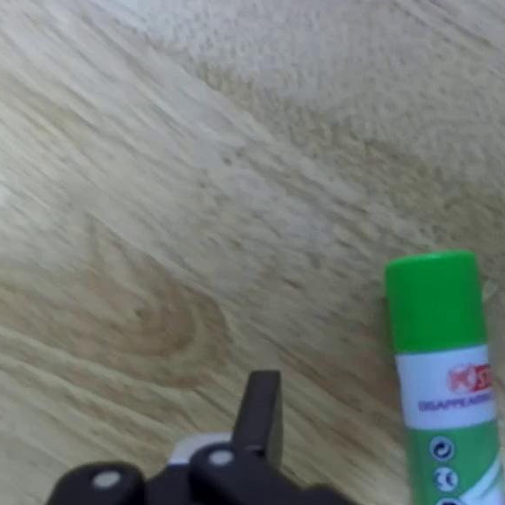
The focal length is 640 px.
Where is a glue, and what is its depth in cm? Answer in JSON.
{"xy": [442, 385], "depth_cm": 16.7}
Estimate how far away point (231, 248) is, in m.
0.188
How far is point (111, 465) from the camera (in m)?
0.110
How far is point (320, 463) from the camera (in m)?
0.190
